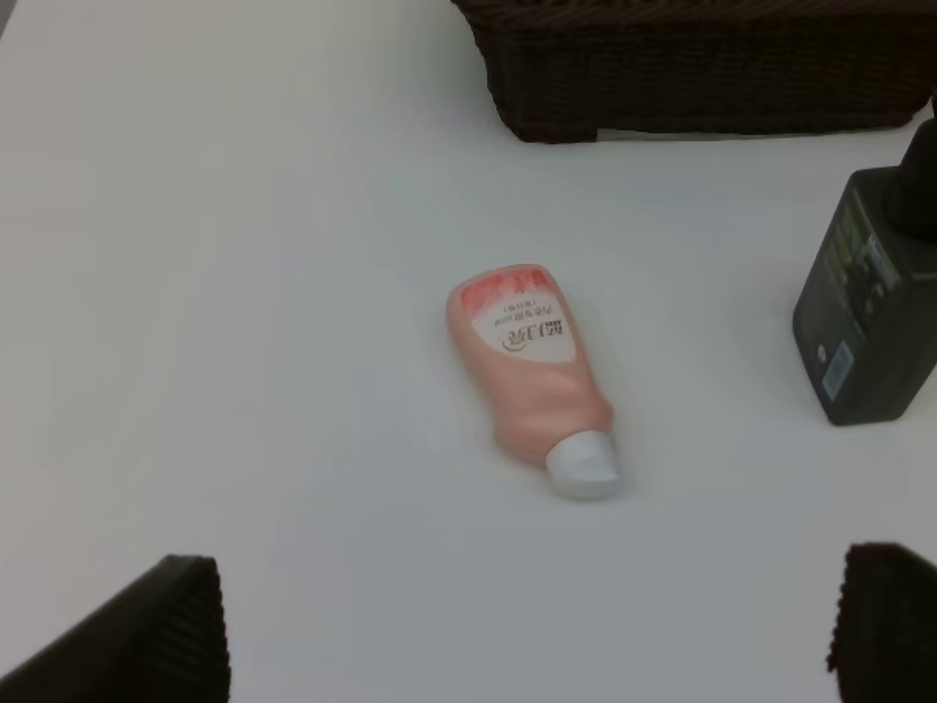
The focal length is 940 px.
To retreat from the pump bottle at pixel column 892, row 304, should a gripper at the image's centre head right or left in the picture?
Left.
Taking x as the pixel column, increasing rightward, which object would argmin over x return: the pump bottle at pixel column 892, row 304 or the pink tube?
The pink tube.
